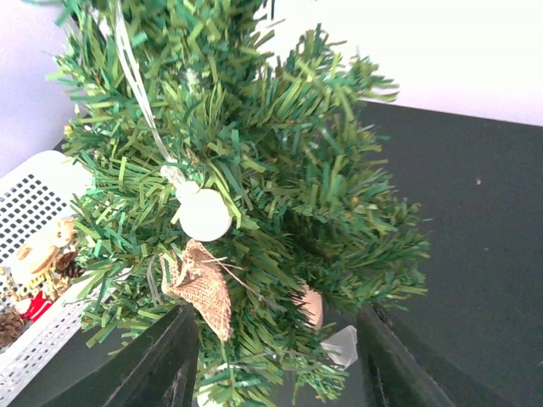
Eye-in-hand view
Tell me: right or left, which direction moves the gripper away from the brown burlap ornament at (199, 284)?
Right
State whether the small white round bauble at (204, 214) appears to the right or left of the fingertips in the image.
Left
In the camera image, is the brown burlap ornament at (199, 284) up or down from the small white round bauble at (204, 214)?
Down
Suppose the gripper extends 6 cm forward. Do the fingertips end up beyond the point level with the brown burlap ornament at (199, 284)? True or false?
True
